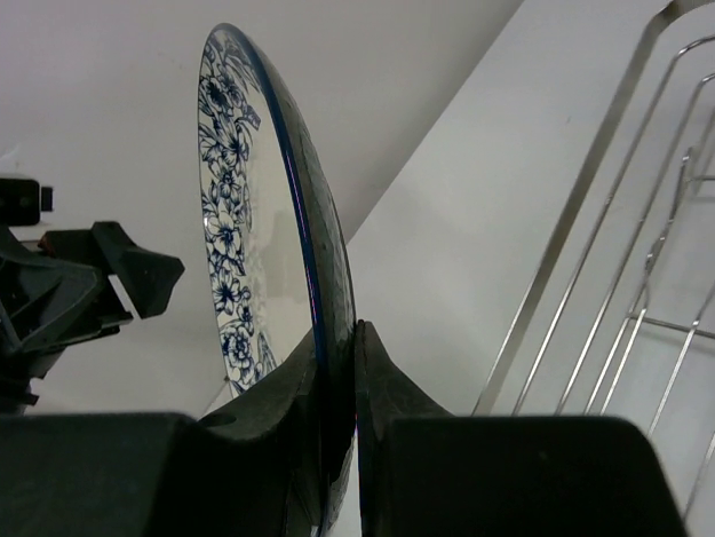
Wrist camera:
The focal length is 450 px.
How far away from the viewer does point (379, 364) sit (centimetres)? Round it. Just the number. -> 10
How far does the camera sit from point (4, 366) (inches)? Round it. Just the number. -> 14
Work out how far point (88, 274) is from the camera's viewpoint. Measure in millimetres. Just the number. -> 299
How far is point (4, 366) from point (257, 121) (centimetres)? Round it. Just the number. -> 33
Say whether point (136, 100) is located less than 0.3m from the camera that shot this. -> Nope
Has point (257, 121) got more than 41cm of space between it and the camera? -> Nope
